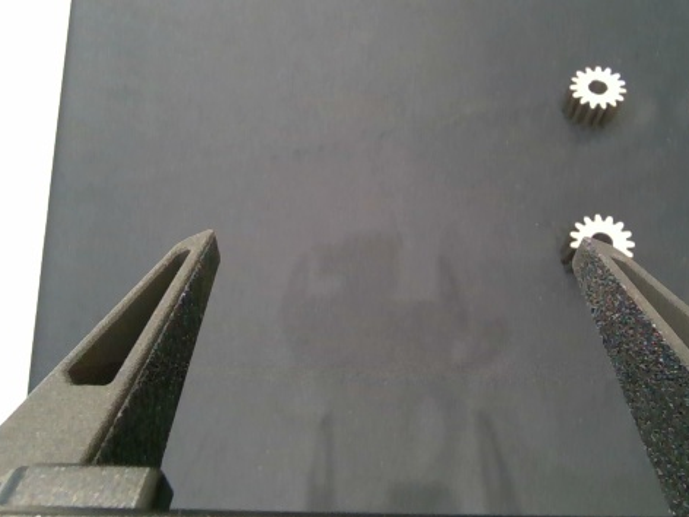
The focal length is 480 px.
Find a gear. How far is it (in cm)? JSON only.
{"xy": [596, 89], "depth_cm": 38.1}
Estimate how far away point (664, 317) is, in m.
0.098
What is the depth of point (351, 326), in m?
0.344
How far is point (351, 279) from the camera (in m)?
0.357
